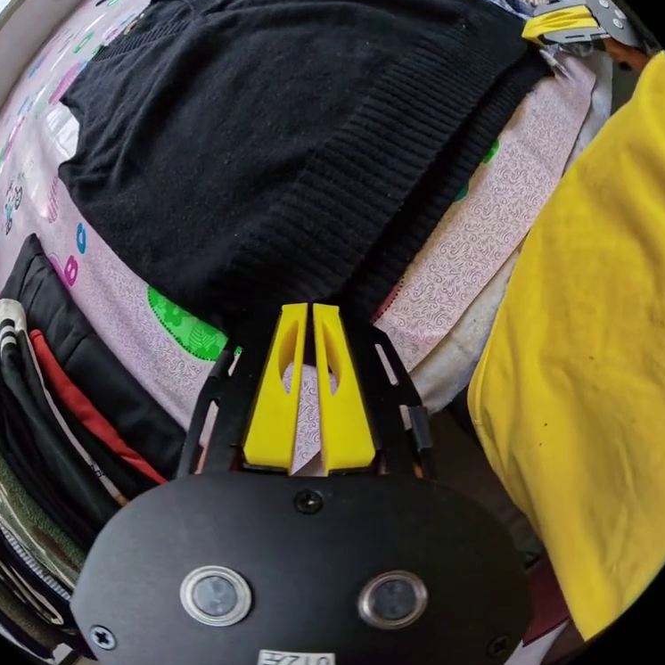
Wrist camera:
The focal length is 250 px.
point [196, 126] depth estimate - 170 mm
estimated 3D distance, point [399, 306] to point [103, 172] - 361 mm
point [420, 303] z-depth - 186 mm
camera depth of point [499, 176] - 173 mm
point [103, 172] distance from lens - 176 mm
